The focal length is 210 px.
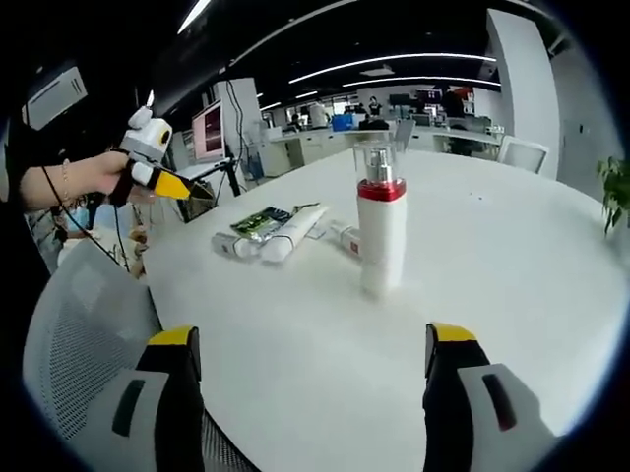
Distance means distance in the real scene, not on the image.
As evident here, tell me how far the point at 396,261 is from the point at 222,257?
303 mm

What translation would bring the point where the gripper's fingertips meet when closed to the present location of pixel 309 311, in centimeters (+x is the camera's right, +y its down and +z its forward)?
(-1.5, 3.1, 10.1)

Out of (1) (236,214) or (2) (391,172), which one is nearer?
(2) (391,172)

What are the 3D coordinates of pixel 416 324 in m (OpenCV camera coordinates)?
(0.108, 0.092, 0.181)

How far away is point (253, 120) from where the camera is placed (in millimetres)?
4136

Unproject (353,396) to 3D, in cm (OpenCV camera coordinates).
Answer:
(3.5, 13.5, 13.4)

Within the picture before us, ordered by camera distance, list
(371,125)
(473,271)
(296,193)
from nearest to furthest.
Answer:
(473,271), (296,193), (371,125)

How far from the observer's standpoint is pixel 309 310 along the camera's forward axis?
0.23 m

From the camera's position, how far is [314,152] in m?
2.92

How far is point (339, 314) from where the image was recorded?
0.22 m

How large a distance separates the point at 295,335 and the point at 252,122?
4955 mm

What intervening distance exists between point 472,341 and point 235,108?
16.637 feet

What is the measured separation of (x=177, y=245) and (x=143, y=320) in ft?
0.89

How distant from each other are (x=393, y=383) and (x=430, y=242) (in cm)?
22.6

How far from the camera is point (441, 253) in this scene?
262mm

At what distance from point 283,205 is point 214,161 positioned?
41.1cm

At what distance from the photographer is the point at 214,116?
64.7cm

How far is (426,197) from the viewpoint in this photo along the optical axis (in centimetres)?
43.0

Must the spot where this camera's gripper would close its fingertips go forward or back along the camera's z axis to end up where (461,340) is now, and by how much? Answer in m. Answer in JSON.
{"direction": "back", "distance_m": 0.060}

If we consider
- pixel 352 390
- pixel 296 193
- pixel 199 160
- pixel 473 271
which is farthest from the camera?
pixel 199 160

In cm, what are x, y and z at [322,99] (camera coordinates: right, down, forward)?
(28.8, -394.2, 506.3)

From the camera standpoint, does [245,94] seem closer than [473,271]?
No

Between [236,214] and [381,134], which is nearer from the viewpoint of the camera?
[236,214]

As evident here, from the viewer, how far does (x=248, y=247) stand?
343 millimetres

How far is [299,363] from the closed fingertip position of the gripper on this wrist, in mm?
84

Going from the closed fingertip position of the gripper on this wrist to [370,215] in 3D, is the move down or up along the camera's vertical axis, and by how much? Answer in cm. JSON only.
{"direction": "up", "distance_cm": 7.3}

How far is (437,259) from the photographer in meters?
0.26
